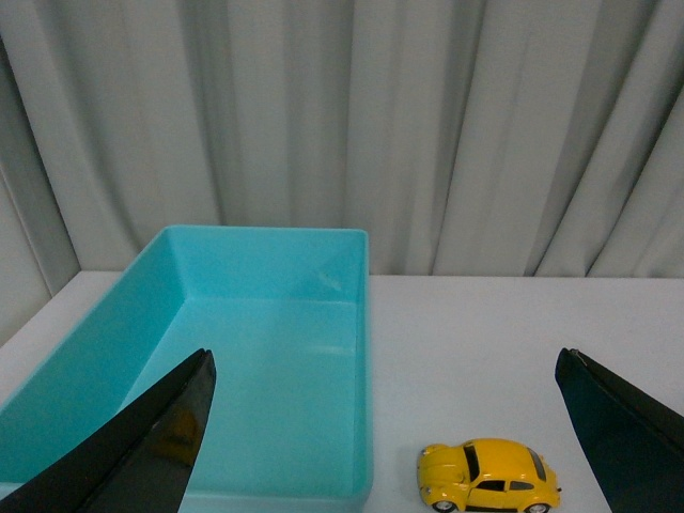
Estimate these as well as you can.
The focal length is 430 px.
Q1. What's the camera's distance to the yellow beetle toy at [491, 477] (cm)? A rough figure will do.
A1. 30 cm

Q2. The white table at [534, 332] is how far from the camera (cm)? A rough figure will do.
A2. 51 cm

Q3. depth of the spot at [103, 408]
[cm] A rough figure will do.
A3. 37 cm

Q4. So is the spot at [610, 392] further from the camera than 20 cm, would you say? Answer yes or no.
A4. No

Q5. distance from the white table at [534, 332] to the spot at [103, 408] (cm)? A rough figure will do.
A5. 46 cm

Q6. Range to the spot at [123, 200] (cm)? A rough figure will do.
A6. 54 cm

